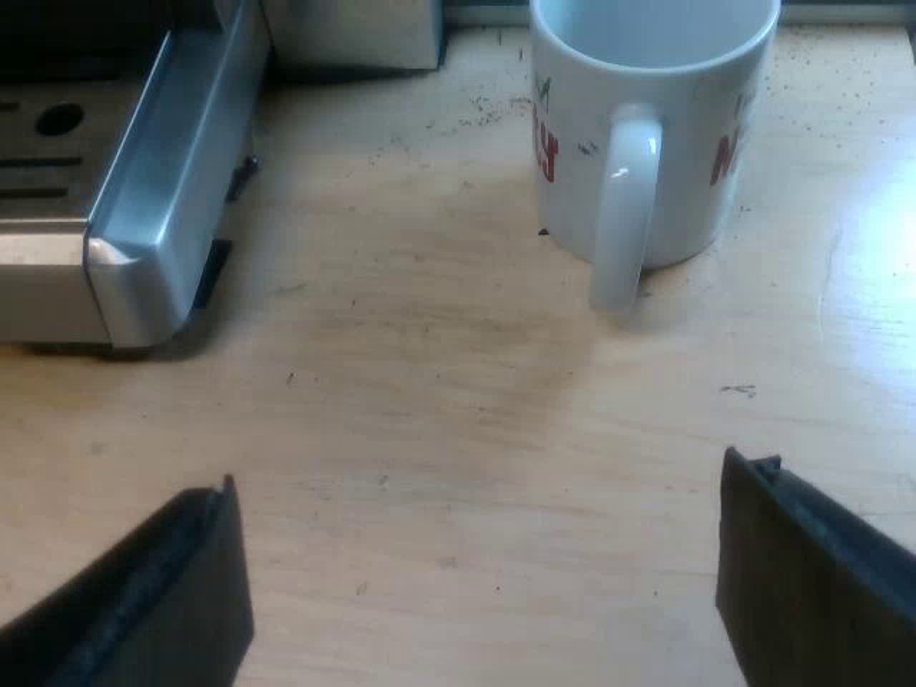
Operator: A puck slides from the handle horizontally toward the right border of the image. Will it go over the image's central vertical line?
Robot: No
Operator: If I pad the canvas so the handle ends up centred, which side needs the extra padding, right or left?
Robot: Right
